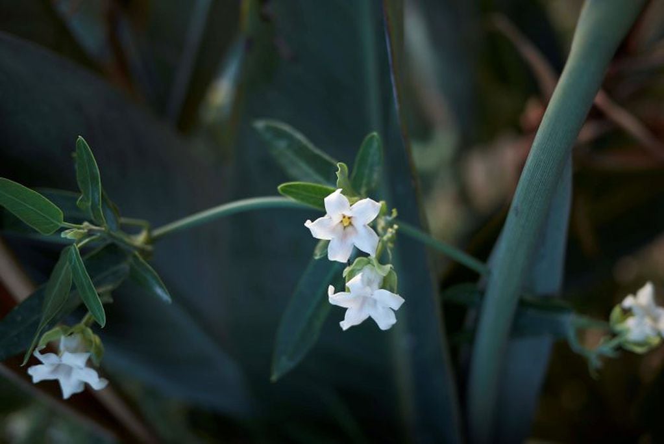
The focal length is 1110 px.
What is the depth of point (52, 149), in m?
0.40
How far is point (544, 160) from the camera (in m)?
0.32
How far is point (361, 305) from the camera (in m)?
0.32
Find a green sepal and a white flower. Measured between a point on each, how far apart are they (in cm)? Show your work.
Green sepal: pixel (89, 342), depth ~ 33.8 cm
White flower: pixel (67, 367), depth ~ 34.4 cm
Difference across the image ~ 1.2 cm
Depth difference = 34.4 - 33.8 = 0.6 cm
Straight-line distance = sqrt(difference across the image**2 + depth difference**2) = sqrt(1.2**2 + 0.6**2) = 1.3 cm
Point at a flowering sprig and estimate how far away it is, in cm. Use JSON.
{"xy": [366, 239], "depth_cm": 31.4}
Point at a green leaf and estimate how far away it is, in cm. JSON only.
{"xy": [304, 316], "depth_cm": 35.3}
